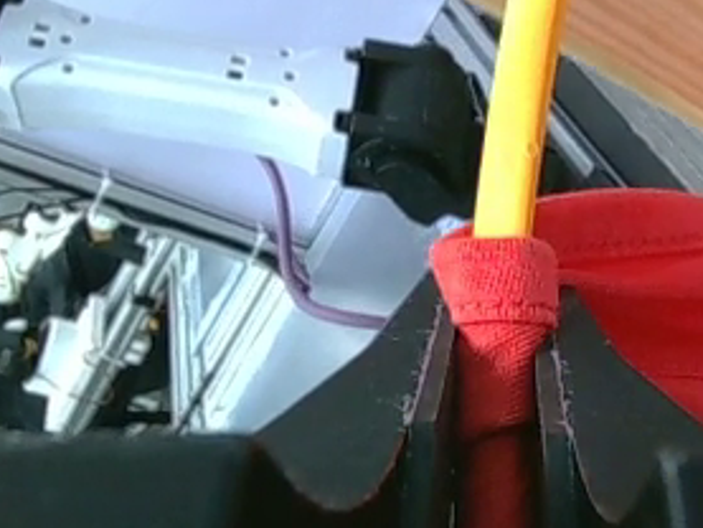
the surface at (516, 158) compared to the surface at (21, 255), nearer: The surface at (516, 158)
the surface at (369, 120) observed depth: 21.6 inches
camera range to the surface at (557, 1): 4.8 inches
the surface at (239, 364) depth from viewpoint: 41.2 inches
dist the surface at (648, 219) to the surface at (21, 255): 54.6 inches
